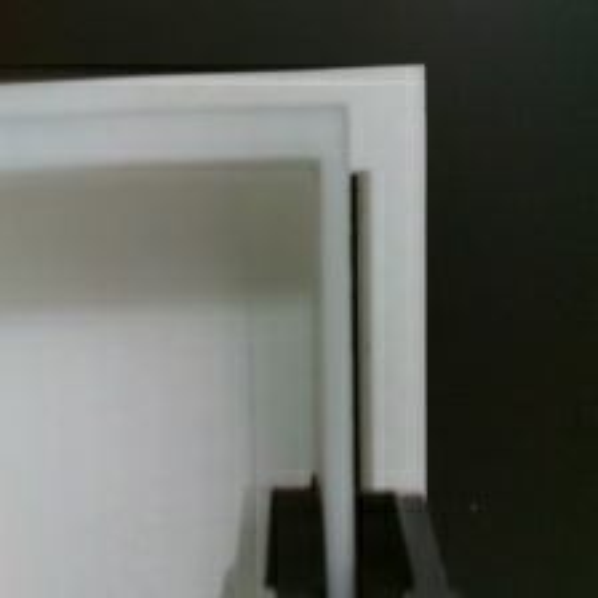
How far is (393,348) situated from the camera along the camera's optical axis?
0.154m

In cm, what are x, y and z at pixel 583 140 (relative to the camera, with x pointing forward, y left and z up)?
(18.2, -12.1, 3.7)

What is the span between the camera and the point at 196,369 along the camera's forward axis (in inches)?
5.32

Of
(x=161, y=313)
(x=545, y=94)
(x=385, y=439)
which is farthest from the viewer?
(x=545, y=94)

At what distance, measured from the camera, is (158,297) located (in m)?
0.133

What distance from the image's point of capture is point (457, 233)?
0.183m

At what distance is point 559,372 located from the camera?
0.189 meters

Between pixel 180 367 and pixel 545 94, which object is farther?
pixel 545 94

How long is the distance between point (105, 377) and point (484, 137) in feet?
0.514

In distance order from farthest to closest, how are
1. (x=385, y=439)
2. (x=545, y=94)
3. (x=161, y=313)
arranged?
(x=545, y=94) → (x=385, y=439) → (x=161, y=313)

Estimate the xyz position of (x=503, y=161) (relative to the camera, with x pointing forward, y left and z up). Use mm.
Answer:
(181, -86, 32)

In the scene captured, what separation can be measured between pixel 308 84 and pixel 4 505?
0.129 m

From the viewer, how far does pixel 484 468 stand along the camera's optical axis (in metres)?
0.190

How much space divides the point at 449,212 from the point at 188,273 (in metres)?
0.112

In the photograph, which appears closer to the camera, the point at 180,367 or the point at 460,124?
the point at 180,367

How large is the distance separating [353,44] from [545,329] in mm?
110

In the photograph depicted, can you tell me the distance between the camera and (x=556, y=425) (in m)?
0.191

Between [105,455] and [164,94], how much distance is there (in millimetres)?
70

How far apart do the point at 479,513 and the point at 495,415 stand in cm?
2.6

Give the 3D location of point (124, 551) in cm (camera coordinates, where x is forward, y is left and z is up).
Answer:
(14.0, 5.9, -4.8)

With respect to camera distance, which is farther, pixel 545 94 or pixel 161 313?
pixel 545 94

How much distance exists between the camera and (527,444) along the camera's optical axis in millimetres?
191

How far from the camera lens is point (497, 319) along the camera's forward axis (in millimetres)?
186
